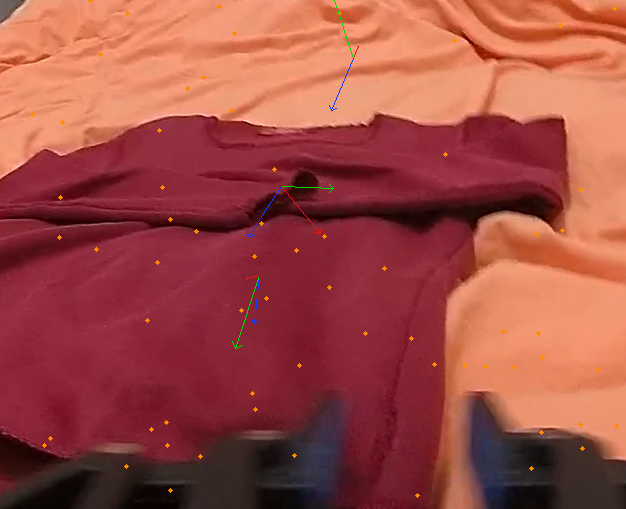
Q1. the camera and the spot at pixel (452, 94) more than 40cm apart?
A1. yes

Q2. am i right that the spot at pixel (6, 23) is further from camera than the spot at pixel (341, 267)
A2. yes

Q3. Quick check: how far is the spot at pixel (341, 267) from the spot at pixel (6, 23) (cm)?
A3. About 139.8cm.

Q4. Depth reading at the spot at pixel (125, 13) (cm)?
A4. Looks like 145.0cm.

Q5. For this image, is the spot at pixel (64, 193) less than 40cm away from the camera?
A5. no

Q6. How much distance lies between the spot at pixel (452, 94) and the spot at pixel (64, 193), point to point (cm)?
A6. It's about 43.4cm.

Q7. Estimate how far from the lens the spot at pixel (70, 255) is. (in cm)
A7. The depth is 39.1cm.

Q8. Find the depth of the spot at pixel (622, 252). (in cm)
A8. Approximately 34.5cm.

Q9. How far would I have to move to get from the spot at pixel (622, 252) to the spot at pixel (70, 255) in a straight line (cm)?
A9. approx 33.2cm

